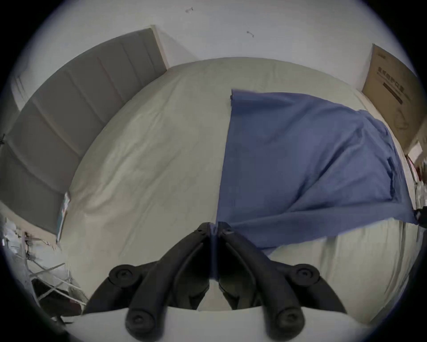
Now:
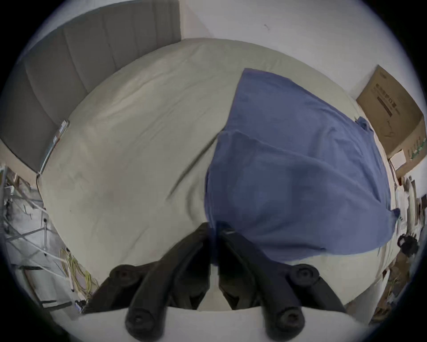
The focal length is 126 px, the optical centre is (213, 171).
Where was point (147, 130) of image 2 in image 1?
[129, 235]
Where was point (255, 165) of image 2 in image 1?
hidden
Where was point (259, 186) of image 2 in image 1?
hidden
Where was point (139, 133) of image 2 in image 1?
[124, 237]
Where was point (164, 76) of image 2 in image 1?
[139, 146]
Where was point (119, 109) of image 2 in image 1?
[105, 198]
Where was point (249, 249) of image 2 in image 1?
on the gripper
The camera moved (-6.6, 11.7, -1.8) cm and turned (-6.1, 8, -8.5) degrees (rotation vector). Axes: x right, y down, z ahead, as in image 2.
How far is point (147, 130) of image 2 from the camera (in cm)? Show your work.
Same point in image 1: (129, 235)
Lens distortion: too large to triangulate
Depth by eye ≈ 15.4 cm
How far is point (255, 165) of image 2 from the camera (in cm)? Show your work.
Same point in image 1: hidden, so can't triangulate
Depth by eye ≈ 16.8 cm
